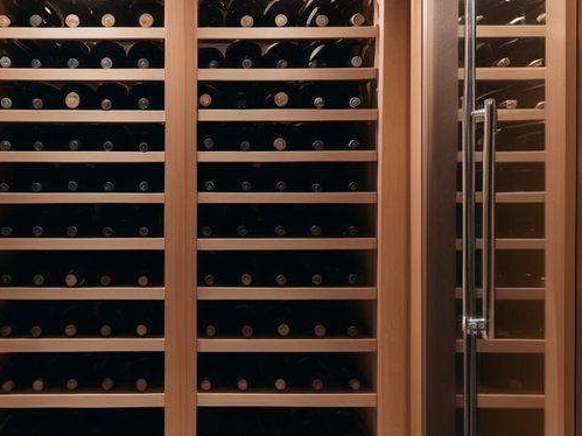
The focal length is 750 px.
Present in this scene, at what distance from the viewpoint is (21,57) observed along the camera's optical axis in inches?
104

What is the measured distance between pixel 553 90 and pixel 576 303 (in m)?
0.42

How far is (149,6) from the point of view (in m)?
2.72

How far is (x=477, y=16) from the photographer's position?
2.13m

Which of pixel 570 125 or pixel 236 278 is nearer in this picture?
pixel 570 125

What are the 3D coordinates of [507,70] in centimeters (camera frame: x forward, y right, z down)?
(193, 51, -36)

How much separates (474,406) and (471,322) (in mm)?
239

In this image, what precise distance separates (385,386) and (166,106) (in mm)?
1227

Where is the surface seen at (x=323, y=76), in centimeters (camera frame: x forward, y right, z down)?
(267, 10, -49)

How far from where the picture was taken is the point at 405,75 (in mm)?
2736

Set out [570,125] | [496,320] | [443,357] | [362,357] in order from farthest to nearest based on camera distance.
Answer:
[362,357]
[443,357]
[496,320]
[570,125]

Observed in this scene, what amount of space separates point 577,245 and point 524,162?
1.05 feet

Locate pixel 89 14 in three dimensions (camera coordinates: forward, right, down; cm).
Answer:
(272, -75, -75)

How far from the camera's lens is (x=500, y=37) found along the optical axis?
1.97m

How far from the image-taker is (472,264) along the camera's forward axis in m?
2.11

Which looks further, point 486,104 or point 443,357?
point 443,357

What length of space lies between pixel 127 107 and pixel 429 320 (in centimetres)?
126

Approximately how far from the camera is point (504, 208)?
1923 mm

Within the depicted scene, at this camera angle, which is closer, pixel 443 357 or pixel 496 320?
pixel 496 320

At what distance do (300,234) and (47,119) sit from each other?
0.99m

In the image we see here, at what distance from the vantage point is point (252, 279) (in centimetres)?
275

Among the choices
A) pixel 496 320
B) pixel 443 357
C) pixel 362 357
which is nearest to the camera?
pixel 496 320

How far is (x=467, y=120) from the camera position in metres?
2.17
